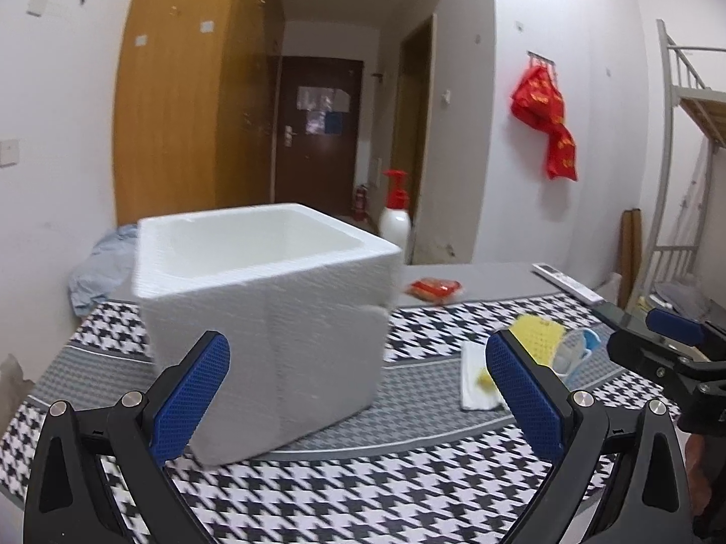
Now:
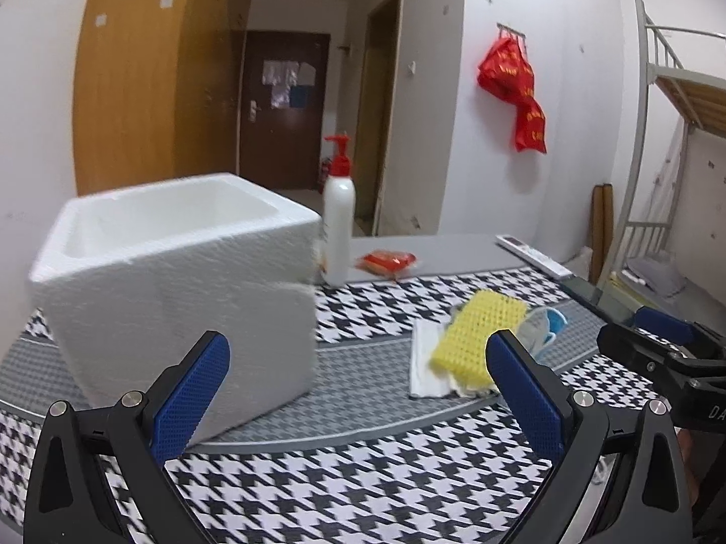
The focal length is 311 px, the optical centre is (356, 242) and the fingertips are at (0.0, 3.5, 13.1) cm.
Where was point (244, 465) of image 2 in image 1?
[314, 470]
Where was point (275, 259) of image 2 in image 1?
[363, 285]
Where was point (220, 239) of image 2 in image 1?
[323, 266]
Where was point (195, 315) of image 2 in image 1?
[293, 332]
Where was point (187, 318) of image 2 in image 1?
[286, 335]
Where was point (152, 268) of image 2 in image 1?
[263, 290]
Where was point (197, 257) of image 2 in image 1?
[301, 281]
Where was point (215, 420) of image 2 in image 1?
[286, 429]
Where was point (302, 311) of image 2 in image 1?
[379, 332]
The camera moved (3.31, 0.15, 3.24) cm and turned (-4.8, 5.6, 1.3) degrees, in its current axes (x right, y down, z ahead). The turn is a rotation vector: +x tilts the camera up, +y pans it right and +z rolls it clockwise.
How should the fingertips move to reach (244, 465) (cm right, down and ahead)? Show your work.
In image 1: (314, 470)
Lens distortion: too large to triangulate
Depth ≈ 17.4 cm
Right of the camera ≈ -8.2 cm
Down from the camera ≈ 16.4 cm
Offset = (right, down, depth) - fingertips = (-8.2, 16.4, 17.4) - (0.0, 3.5, 13.1) = (-8.2, 12.9, 4.3) cm
Between the fingers? no
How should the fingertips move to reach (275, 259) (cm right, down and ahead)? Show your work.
In image 1: (363, 285)
Lens distortion: small
With the camera's turn undone = (363, 285) rotated by (4.8, -5.6, -1.3) degrees = (333, 259)
Parallax in x = 333 - 275 = 58 px
Pixels from centre = 333 - 356 = -23 px
Depth = (focal length * move right - pixels from centre * move ahead) / parallax = (311 * 3.31 - (-23) * 3.24) / 58 = (1029.41 - (-74.52)) / 58 = 1103.93 / 58 = 19.0 cm
Right of the camera ≈ -5.1 cm
Down from the camera ≈ 1.1 cm
Offset = (right, down, depth) - fingertips = (-5.1, 1.1, 19.0) - (0.0, 3.5, 13.1) = (-5.1, -2.4, 5.9) cm
Between the fingers? no
